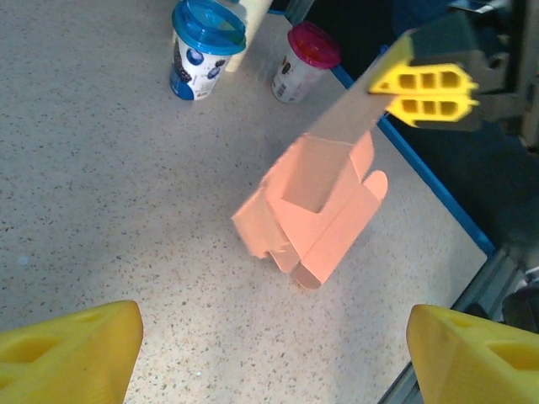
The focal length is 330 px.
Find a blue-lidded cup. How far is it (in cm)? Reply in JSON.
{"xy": [208, 31], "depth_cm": 39.5}
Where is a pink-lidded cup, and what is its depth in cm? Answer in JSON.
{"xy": [313, 54], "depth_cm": 49.8}
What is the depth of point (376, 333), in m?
0.389
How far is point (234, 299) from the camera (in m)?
0.334
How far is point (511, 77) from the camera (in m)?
0.174
